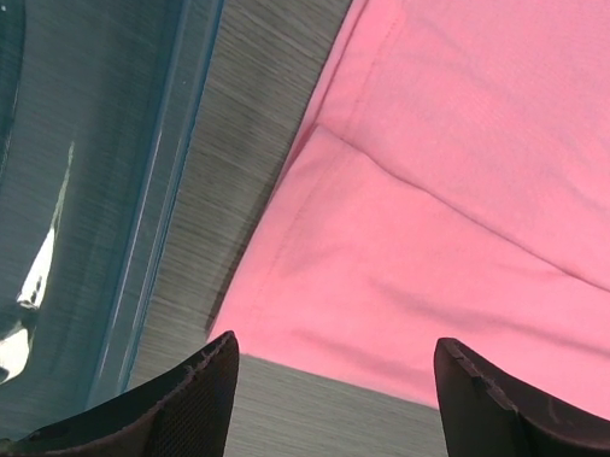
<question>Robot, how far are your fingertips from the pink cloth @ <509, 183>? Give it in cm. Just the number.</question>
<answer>19.1</answer>
